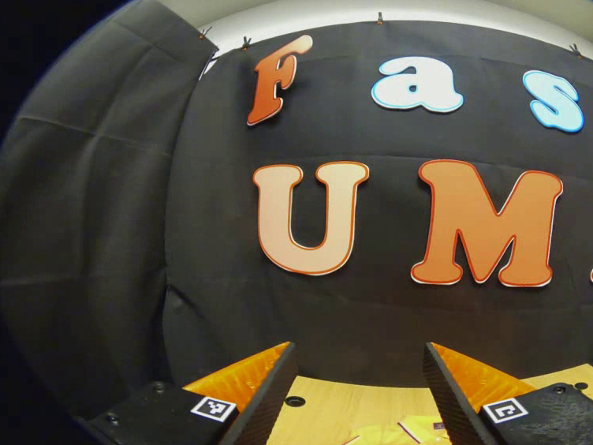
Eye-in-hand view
What's the distance to the spot at pixel 549,274 from the camera position in cm? Format: JSON
=> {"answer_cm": 34.2}
depth from camera for the spot at pixel 264,170
(Unit: cm) Format: JSON
=> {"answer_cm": 67.4}
Would you say the spot at pixel 195,330 sits under 31 cm away from the camera? Format: JSON
=> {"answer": false}
When you look at this photo, can you tell me which of the two, the spot at pixel 434,206 or the spot at pixel 282,54, is positioned farther away from the camera that took it? Format: JSON
=> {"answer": "spot at pixel 282,54"}
